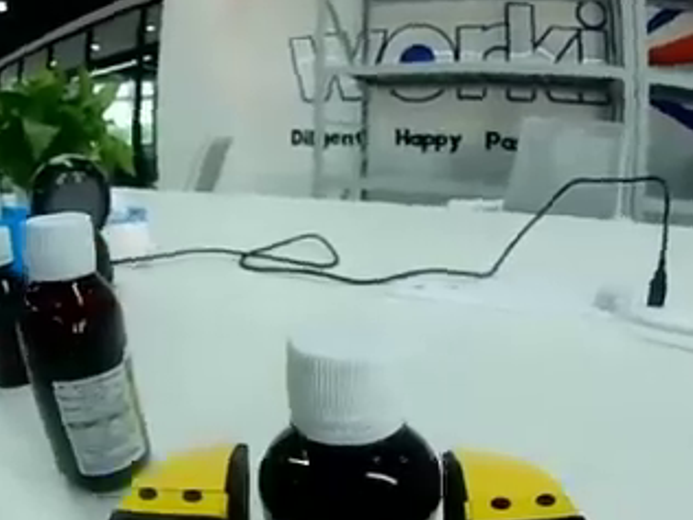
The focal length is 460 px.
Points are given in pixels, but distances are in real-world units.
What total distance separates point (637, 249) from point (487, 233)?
23.7 cm

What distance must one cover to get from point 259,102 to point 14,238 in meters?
2.775

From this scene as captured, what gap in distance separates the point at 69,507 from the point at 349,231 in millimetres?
602

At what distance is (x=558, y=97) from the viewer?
2224 mm

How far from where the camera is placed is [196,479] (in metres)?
0.087

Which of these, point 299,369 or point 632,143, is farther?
point 632,143

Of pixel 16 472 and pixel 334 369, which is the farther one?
pixel 16 472

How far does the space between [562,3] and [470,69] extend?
2.413ft

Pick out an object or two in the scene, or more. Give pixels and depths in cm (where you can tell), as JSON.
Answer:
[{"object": "taller brown bottle", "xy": [82, 356], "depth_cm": 15.2}, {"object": "medicine bottle", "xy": [347, 514], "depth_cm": 8.6}, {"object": "black cable", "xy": [481, 270]}]

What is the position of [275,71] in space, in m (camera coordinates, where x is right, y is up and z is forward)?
(-0.487, 1.260, 2.917)

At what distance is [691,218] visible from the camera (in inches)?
64.40

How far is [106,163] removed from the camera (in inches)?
31.02

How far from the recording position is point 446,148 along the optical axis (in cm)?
256.1

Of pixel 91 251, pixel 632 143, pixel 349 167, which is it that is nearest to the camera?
pixel 91 251

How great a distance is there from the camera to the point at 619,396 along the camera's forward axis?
0.237 metres

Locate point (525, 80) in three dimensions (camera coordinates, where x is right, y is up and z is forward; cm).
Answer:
(94.8, 94.6, 220.4)

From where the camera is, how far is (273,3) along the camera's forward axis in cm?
282.1

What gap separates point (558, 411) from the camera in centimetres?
23.1
